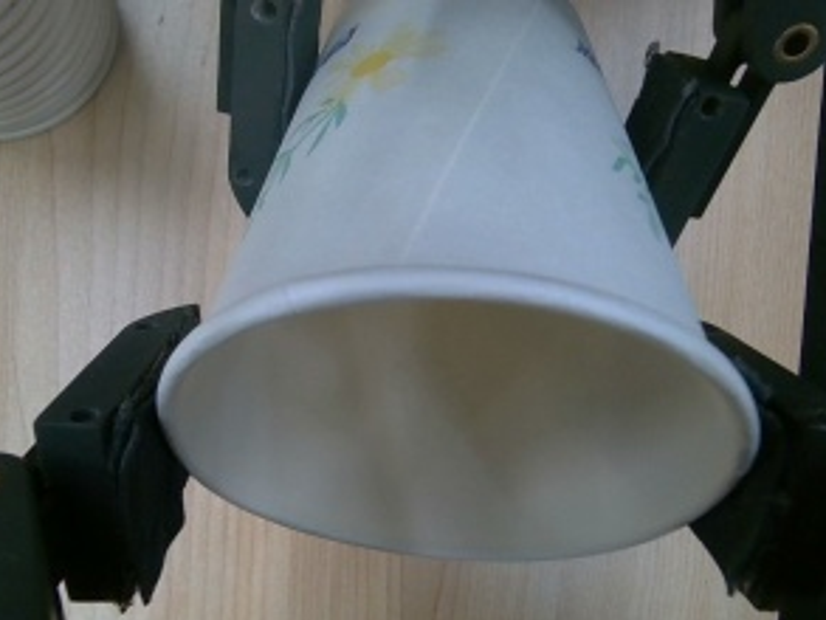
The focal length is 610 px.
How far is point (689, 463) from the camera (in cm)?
7.6
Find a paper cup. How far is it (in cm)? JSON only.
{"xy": [413, 271], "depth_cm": 5.1}
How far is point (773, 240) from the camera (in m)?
0.21
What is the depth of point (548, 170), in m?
0.06
